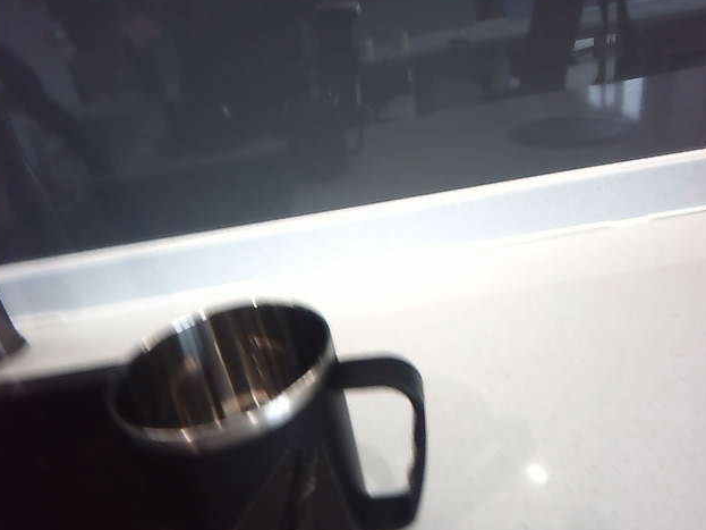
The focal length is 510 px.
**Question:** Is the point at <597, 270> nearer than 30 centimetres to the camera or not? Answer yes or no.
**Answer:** No.

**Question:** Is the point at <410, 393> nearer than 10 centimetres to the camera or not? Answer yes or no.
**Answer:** No.

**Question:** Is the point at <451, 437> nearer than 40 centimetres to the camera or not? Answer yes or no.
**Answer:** Yes.

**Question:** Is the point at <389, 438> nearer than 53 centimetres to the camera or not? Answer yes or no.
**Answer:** Yes.

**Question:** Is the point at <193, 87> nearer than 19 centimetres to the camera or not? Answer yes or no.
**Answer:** No.

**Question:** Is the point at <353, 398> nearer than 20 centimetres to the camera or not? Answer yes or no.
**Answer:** No.

